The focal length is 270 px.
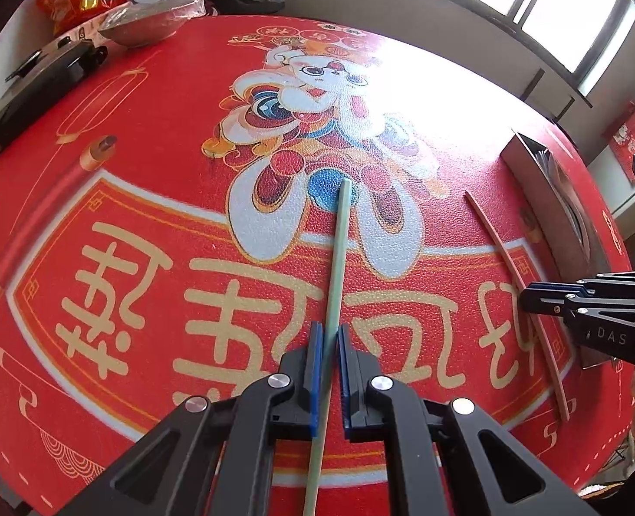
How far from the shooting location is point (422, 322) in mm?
142

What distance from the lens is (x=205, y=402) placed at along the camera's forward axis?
0.220 feet

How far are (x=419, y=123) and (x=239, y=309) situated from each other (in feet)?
0.811

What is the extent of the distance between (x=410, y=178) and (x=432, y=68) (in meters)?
0.351

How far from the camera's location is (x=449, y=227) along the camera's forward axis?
0.588ft

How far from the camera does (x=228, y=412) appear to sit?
7.1 cm

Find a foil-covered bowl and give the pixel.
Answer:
(149,24)

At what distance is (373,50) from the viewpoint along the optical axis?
0.345 metres

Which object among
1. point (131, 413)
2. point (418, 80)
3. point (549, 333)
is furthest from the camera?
point (418, 80)

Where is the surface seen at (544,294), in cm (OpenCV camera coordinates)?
(16.2, 2.5, 13.9)

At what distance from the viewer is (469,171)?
22.1 cm

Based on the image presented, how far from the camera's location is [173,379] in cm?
10.6

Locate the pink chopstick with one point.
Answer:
(496, 238)

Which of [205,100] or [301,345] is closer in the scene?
[301,345]

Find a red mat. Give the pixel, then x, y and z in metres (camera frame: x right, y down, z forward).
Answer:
(164,156), at (-0.114, -0.075, 0.165)

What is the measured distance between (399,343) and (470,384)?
0.184 feet

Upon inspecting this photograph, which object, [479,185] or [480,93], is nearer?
[479,185]

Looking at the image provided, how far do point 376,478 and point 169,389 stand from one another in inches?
4.39

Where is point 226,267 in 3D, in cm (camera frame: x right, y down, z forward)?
(-4.8, 0.5, 13.7)

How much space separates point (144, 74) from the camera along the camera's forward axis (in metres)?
0.222

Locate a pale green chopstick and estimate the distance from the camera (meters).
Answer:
(340, 243), 0.153 meters
